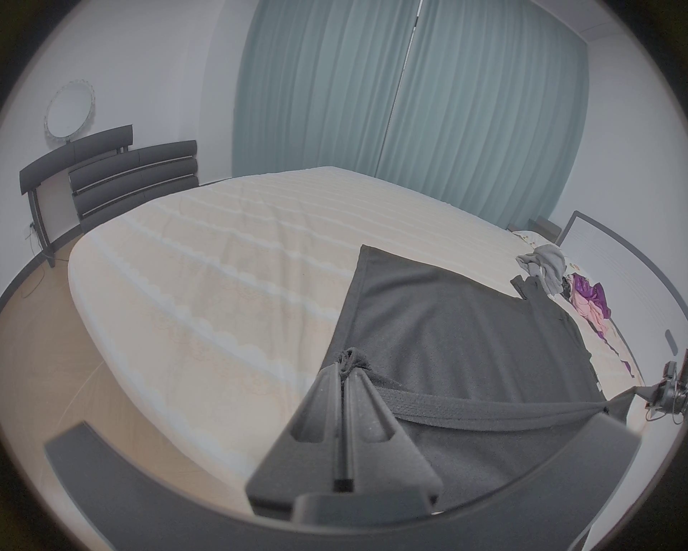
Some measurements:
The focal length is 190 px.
further back: pixel column 215, row 334 or pixel column 403, row 236 - Pixel column 403, row 236
pixel column 277, row 302 range from camera - 18.8 cm
depth order pixel column 429, row 129 vs pixel column 213, row 400 - farther - Pixel column 429, row 129
